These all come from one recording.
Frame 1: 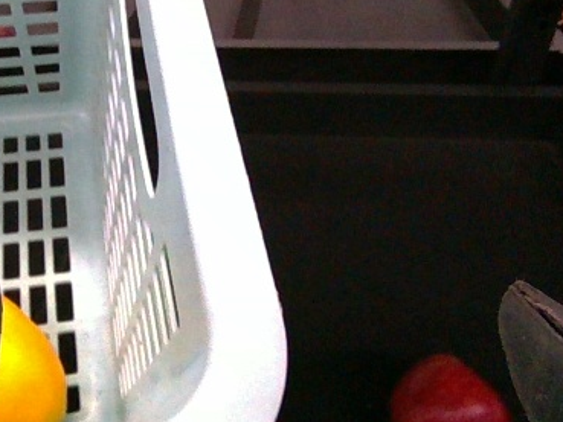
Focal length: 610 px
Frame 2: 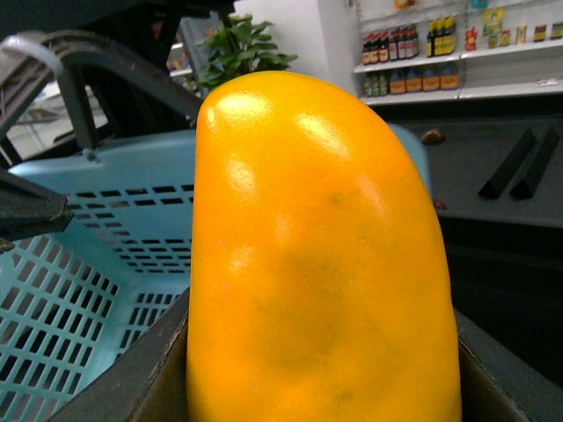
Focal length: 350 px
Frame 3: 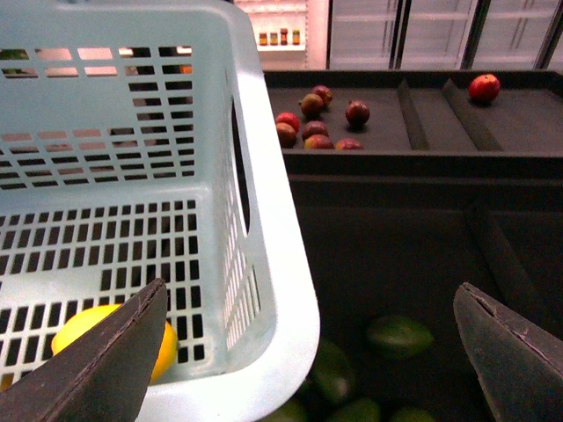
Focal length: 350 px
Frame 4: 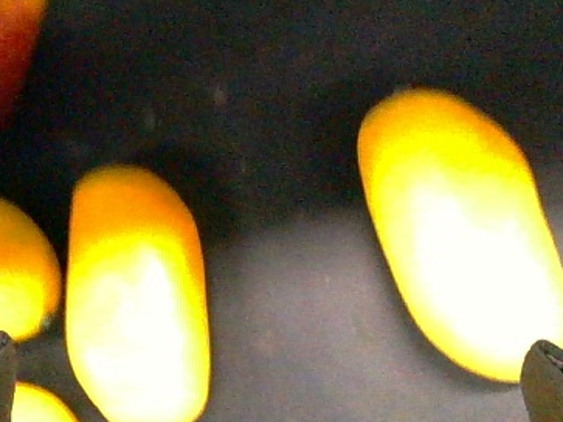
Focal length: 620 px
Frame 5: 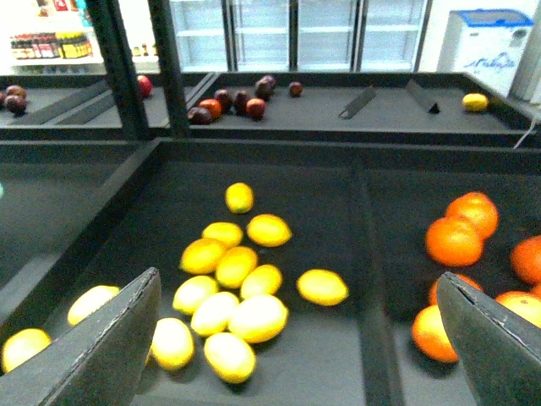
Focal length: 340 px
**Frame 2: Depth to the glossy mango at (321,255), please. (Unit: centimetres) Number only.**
6.5

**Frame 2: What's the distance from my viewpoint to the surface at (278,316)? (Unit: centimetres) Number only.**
6.4

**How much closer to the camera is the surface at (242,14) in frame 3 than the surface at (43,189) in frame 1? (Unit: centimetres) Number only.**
8.0

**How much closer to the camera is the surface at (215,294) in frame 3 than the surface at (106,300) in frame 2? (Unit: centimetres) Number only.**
9.8

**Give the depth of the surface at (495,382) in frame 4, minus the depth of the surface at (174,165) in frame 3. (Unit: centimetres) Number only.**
-11.3

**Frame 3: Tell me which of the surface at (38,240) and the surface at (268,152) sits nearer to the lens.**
surface at (268,152)

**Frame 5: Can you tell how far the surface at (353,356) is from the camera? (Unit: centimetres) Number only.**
49.2

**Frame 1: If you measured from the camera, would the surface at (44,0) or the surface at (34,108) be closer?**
surface at (44,0)

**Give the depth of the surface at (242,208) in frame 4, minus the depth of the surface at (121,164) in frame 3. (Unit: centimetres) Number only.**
-7.3

